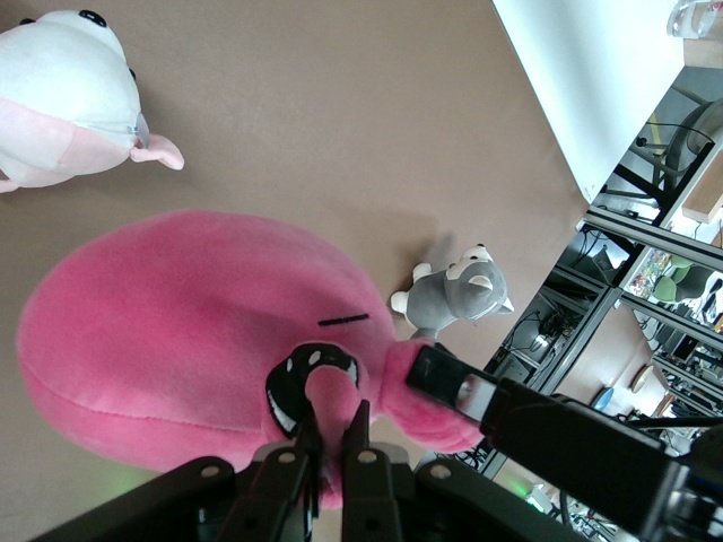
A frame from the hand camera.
> How far into the scene is the surface at (306,147), counting from the camera? (in centimetres) Answer in a sentence.
The surface at (306,147) appears at a camera distance of 58.6 cm.
> How far is the surface at (402,178) from where the picture was taken? (in centimetres) Answer in a sentence.
Relative to the camera, the surface at (402,178) sits at a depth of 72.0 cm.
> The surface at (623,124) and the surface at (312,481): which of them is farther from the lens? Answer in a sentence.
Checking the surface at (623,124) against the surface at (312,481), the farther from the camera turns out to be the surface at (623,124).
> Of the surface at (227,241) and the surface at (497,281), which one is farther from the camera? Answer in a sentence.
Of the pair the surface at (497,281) and the surface at (227,241), the one farther out is the surface at (497,281).
> How far off is the surface at (537,31) from whoever took this picture? (in centimetres) Answer in a sentence.
The surface at (537,31) sits 75.7 cm from the camera.
> In the actual world, the surface at (306,147) is how far from the surface at (497,281)? (in centimetres) Answer in a sentence.
The real-world distance between the surface at (306,147) and the surface at (497,281) is approximately 39.4 cm.
> How far off is the surface at (537,31) from the surface at (312,481)? (in centimetres) Answer in a sentence.
The distance of the surface at (312,481) from the surface at (537,31) is about 85.7 cm.
